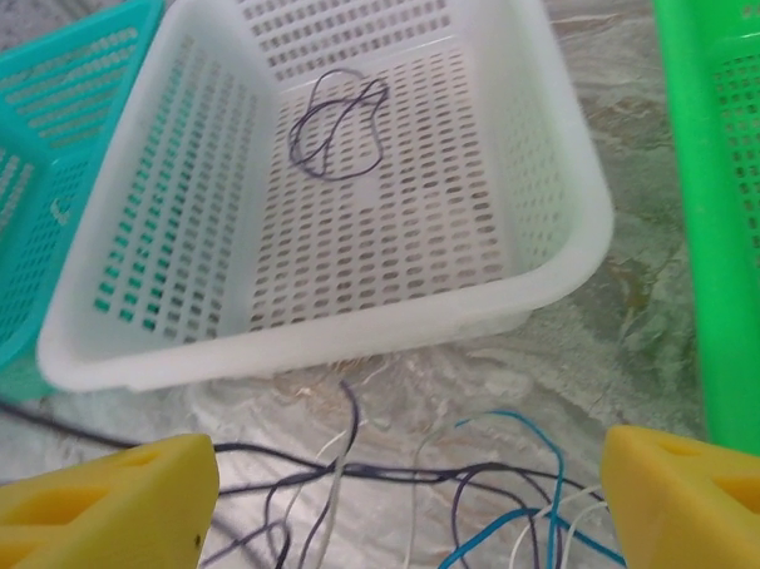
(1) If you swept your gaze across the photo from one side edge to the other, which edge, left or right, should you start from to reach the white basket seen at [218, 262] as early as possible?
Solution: left
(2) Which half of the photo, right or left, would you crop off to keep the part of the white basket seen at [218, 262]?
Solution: right
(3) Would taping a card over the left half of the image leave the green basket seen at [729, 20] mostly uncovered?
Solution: yes
